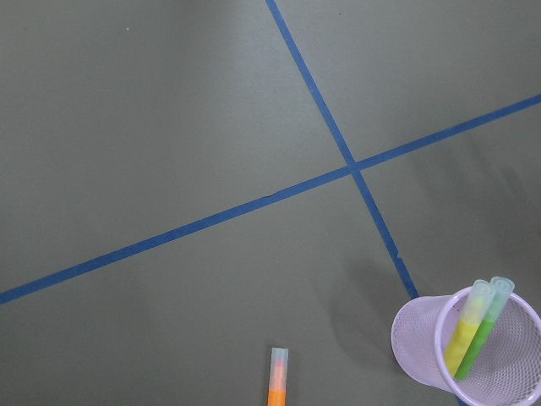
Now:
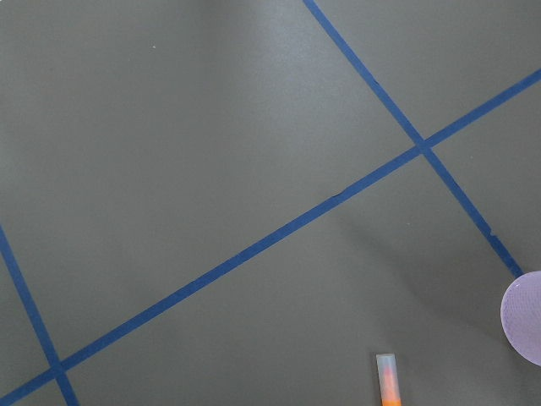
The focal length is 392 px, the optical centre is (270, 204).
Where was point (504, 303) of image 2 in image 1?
[396, 319]
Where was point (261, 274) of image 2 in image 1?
[182, 255]
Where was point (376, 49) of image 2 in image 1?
[330, 74]
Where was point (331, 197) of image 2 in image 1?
[262, 197]
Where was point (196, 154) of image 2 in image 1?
[145, 134]
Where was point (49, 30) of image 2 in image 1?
out of view
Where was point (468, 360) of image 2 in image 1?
[355, 366]
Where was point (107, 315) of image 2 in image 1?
[26, 268]
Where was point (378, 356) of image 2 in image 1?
[273, 349]
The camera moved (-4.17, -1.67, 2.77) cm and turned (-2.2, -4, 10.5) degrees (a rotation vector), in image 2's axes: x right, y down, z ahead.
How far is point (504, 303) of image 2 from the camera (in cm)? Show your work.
Same point in image 1: (396, 319)
Lens distortion: small
With the camera's turn undone = (396, 319) rotated by (2.2, 4, -10.5) degrees = (443, 278)
Parallax in x = 443 - 504 = -61 px
Pixels from centre = 443 - 270 = 173 px
Depth = (focal length · move right - pixels from centre · move ahead) / parallax = (392 · (-4.17) - 173 · 2.77) / (-61) = (-1634.64 - 479.21) / (-61) = -2113.85 / (-61) = 34.7 cm
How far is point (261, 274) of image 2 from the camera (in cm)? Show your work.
Same point in image 1: (182, 255)
Lens distortion: small
With the camera's turn undone = (182, 255) rotated by (2.2, 4, -10.5) degrees = (220, 252)
Parallax in x = 220 - 261 = -41 px
Pixels from centre = 220 - 270 = -50 px
Depth = (focal length · move right - pixels from centre · move ahead) / parallax = (392 · (-4.17) - (-50) · 2.77) / (-41) = (-1634.64 - (-138.5)) / (-41) = -1496.14 / (-41) = 36.5 cm
